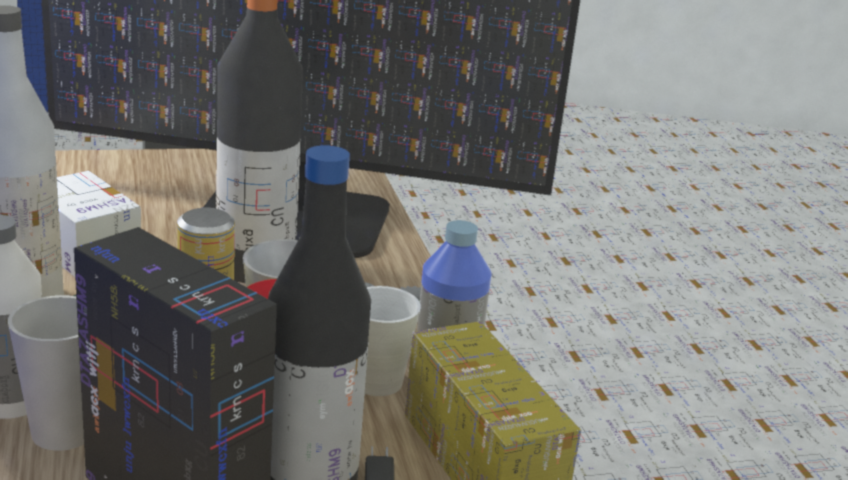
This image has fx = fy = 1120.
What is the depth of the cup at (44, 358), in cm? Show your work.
Actual span ≈ 12.6 cm
Edges: (41, 298), (49, 449)
Span in pixels = sqrt((49 - 41)^2 + (449 - 298)^2) = 151 px
Depth = focal length * actual span / span in pixels = 1120 * 12.6 / 151 = 93.5 cm
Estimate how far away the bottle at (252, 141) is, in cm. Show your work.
Actual span ≈ 8.5 cm
Edges: (217, 141), (299, 141)
Span in pixels = 299 - 217 = 82 px
Depth = focal length * actual span / span in pixels = 1120 * 8.5 / 82 = 116.1 cm
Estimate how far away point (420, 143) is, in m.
1.31
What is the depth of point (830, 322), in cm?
302.4
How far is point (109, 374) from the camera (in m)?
0.83
